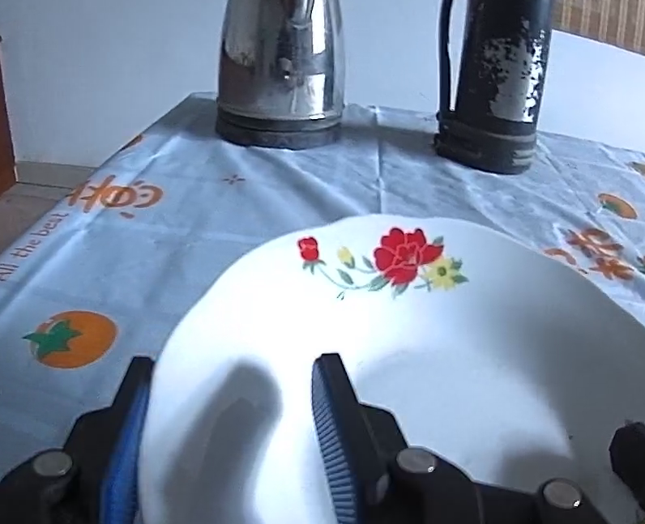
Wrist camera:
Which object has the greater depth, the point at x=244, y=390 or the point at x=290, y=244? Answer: the point at x=290, y=244
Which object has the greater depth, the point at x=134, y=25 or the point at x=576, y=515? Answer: the point at x=134, y=25
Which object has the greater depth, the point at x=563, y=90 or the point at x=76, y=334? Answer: the point at x=563, y=90
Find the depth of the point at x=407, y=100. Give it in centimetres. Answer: 178 centimeters
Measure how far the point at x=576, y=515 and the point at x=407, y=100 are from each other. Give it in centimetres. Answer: 185 centimeters
